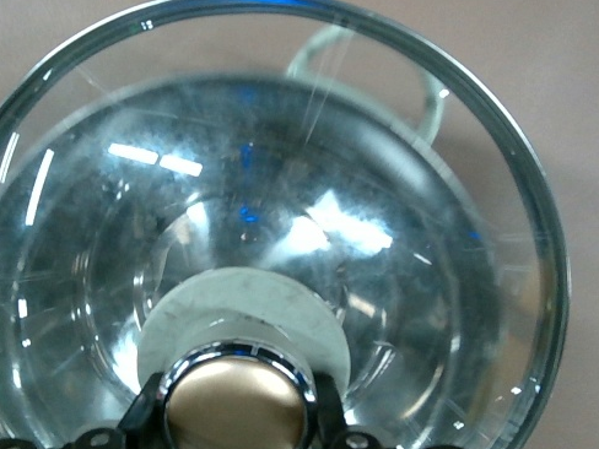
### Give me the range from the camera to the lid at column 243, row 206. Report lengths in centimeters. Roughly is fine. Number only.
22

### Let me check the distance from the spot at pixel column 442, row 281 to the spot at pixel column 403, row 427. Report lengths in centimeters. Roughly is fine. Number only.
7

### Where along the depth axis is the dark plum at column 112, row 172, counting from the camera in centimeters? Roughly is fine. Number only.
Dark plum not visible.

